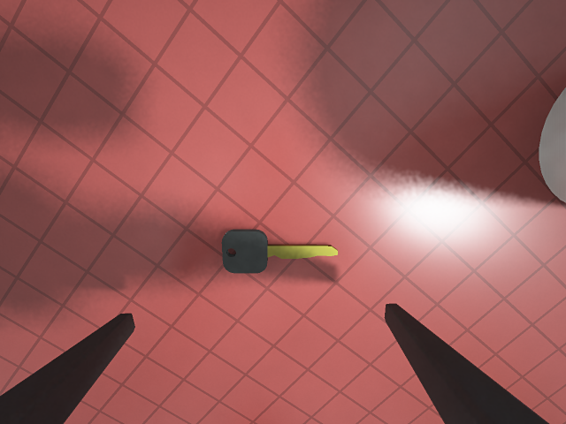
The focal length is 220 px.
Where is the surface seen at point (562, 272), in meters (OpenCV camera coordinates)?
(0.127, 0.028, 0.102)

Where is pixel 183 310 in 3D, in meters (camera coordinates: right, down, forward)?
(-0.046, 0.046, 0.104)

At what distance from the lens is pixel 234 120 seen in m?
0.086

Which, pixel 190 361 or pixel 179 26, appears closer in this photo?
pixel 179 26

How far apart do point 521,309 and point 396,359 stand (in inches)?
2.48

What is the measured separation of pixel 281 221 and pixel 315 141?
0.115 ft

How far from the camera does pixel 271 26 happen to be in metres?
0.079

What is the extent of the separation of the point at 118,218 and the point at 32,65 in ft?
0.201

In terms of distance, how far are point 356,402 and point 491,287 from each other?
88mm

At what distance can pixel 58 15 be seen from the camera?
7.8cm

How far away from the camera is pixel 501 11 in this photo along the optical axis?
0.260ft

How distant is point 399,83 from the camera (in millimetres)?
84

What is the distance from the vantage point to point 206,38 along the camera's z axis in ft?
0.262

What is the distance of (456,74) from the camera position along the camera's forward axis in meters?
0.083

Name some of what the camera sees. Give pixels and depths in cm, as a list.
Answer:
- key (260, 250): 9.5 cm

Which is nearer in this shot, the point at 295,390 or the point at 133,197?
the point at 133,197

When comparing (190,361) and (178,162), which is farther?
(190,361)

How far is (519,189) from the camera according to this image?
0.094 metres
